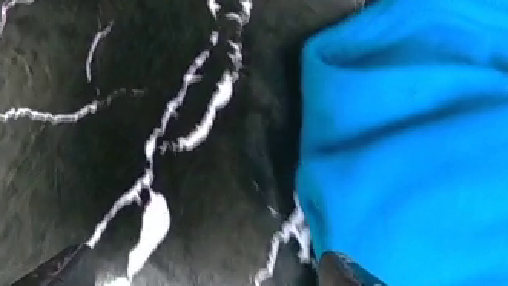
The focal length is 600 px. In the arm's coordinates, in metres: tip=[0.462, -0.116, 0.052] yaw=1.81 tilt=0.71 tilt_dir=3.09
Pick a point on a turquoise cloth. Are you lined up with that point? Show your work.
Turquoise cloth: at (504, 134)
Spot straight below the gripper: (177, 230)
Gap right in the picture ≈ 0.100 m
Gap up in the picture ≈ 0.031 m
Picture right, in the arm's axes = (cos(yaw), sin(yaw)) = (cos(1.81), sin(1.81)) = (-0.237, 0.972)
Picture up, in the arm's axes = (-sin(yaw), cos(yaw)) = (-0.972, -0.237)
Move = gap right × picture right + gap up × picture up = 0.100 × (-0.237, 0.972) + 0.031 × (-0.972, -0.237) = (-0.054, 0.090) m
New position = tip + move = (0.462, -0.116) + (-0.054, 0.090) = (0.408, -0.026) m
Distance to move = √((-0.054)² + 0.090²) = 0.105 m
Lined up (within 0.02 m)? 0.105 ≥ 0.02, so no
